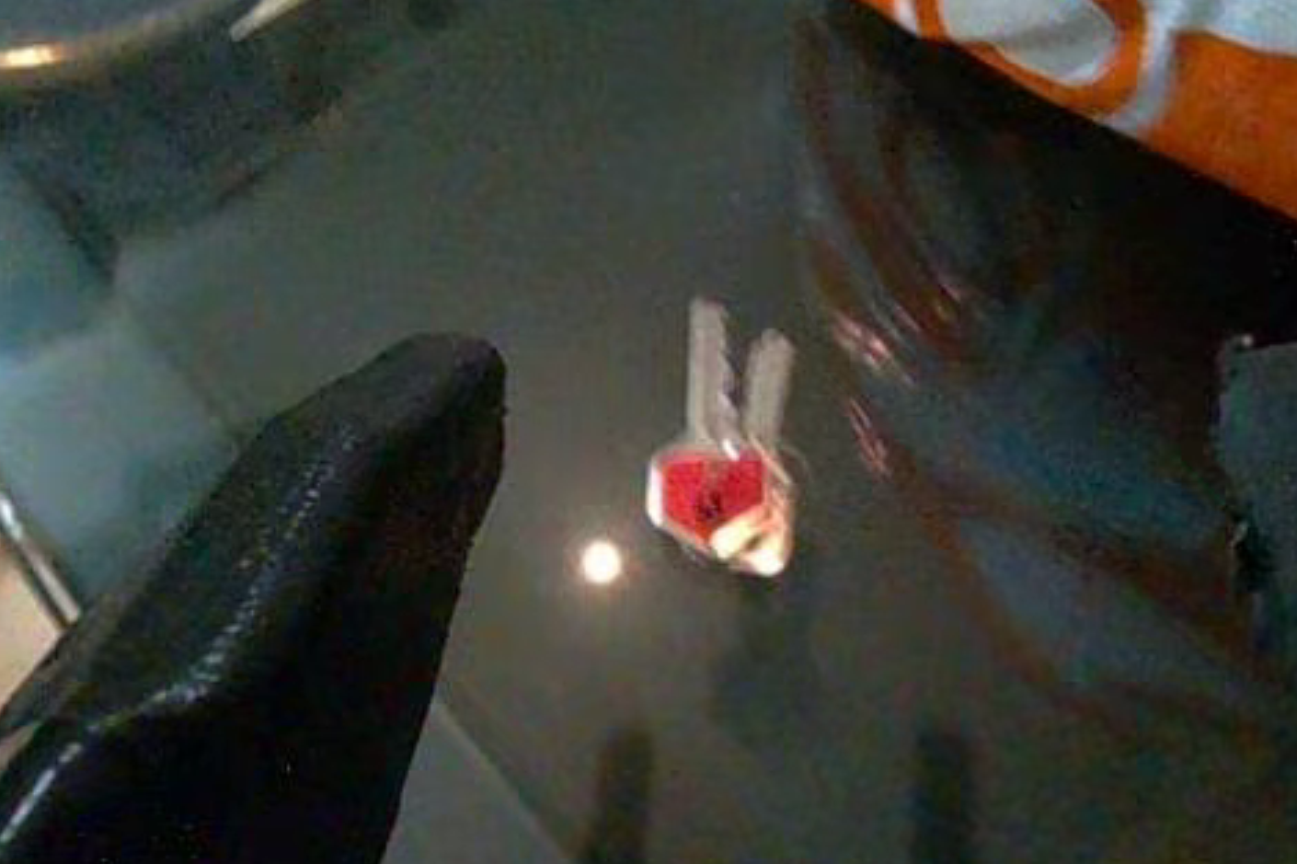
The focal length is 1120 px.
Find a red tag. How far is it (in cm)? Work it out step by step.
Pixel: (713, 489)
Opposite edges: (663, 498), (763, 498)
Span in the image = 763 − 663 = 100 px
Actual span ≈ 1.8 cm
Depth = focal length × actual span / span in the image = 1120 × 1.8 / 100 = 20.2 cm
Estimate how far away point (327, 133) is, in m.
0.267
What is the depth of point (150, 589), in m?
0.063
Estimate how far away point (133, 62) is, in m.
0.284
